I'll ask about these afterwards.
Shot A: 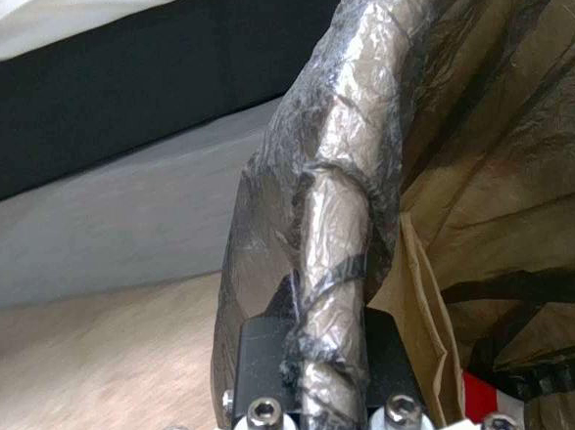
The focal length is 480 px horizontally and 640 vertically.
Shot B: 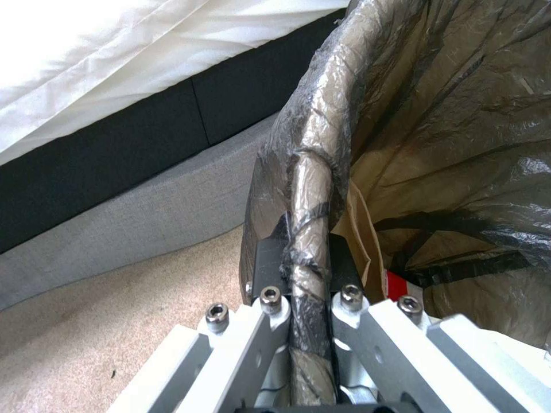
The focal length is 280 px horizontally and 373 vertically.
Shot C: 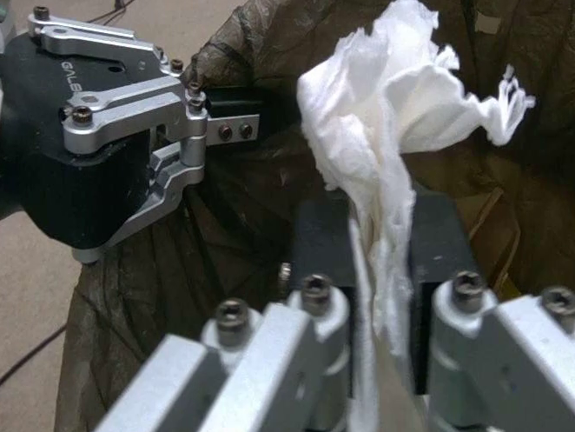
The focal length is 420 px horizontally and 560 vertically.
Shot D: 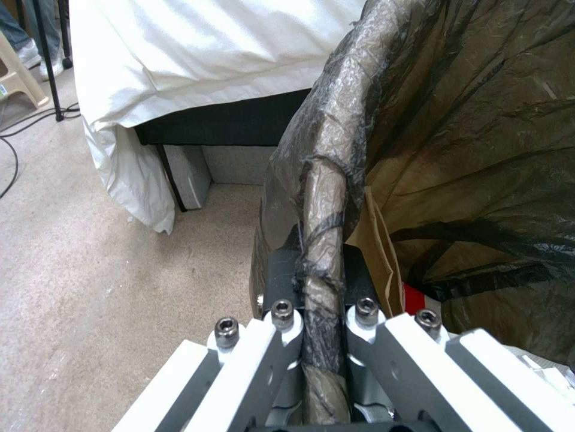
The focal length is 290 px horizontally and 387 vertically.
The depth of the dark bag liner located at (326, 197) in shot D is 4.2 inches.
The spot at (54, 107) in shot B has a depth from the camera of 17.2 inches.
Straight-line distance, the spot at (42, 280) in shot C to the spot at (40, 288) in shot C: 0.6 inches.
